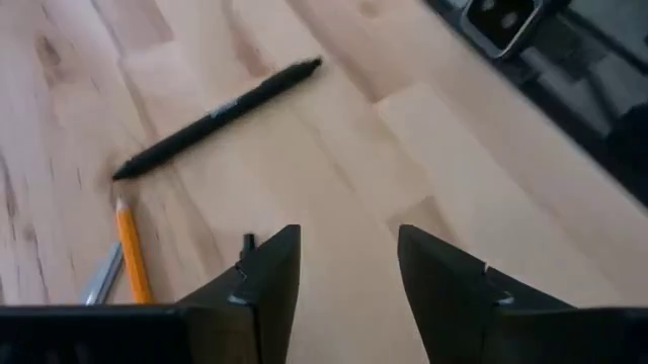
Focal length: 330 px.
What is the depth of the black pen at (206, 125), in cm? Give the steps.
Actual size: about 14.5 cm
Endpoints: (115, 179), (320, 59)
Size in pixels = sqrt((320 - 115)^2 + (179 - 59)^2) = 238 px
Depth = focal length * actual size / size in pixels = 330 * 14.5 / 238 = 20.1 cm
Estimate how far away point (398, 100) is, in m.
0.214
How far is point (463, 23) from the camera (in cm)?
23.6
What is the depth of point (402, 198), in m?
0.184
